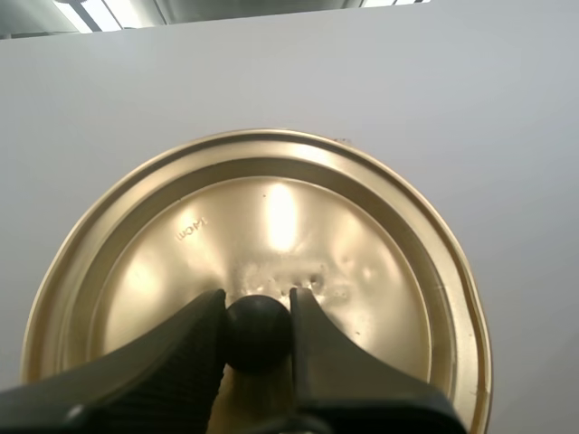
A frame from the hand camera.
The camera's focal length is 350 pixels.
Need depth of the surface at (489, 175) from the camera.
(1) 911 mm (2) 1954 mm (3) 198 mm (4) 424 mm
(4) 424 mm
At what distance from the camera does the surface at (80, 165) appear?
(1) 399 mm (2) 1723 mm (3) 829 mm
(1) 399 mm
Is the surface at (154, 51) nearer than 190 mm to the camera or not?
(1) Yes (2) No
(2) No
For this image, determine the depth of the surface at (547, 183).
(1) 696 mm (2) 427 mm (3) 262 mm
(2) 427 mm
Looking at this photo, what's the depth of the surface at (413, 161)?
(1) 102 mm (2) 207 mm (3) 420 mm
(3) 420 mm
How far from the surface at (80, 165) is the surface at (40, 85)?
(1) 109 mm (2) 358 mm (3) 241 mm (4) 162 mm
(1) 109 mm
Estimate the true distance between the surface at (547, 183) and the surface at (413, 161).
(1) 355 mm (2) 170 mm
(2) 170 mm
